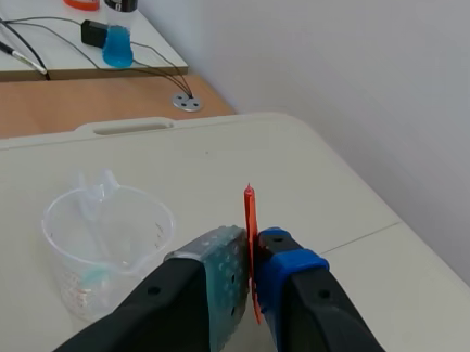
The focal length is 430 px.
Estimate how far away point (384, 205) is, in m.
0.613
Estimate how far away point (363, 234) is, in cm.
55.3
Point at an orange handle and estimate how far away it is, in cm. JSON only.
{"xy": [252, 248], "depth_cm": 12.8}
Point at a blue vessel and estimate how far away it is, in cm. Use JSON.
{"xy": [116, 48], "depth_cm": 99.1}
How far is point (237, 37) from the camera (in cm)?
97.0
